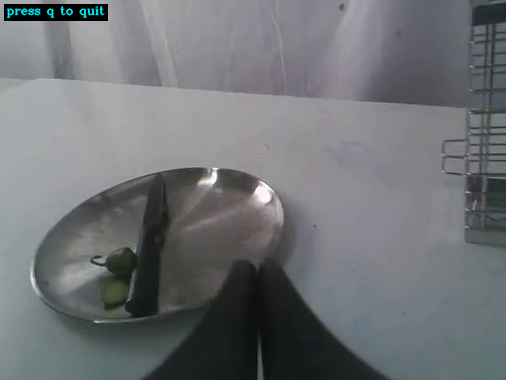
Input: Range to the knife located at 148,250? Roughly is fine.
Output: approx. 43 centimeters
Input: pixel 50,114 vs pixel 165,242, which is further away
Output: pixel 50,114
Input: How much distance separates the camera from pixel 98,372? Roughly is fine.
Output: approx. 34 centimeters
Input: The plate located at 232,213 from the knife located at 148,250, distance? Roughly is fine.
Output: approx. 11 centimeters
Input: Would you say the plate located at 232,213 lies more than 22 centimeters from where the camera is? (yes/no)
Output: yes
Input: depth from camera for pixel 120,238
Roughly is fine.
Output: approx. 47 centimeters
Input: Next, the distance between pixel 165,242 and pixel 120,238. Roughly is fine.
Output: approx. 5 centimeters
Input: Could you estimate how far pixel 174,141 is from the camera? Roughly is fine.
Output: approx. 71 centimeters
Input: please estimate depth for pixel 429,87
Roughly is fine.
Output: approx. 78 centimeters
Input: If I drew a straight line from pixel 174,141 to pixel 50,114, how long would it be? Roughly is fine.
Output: approx. 35 centimeters
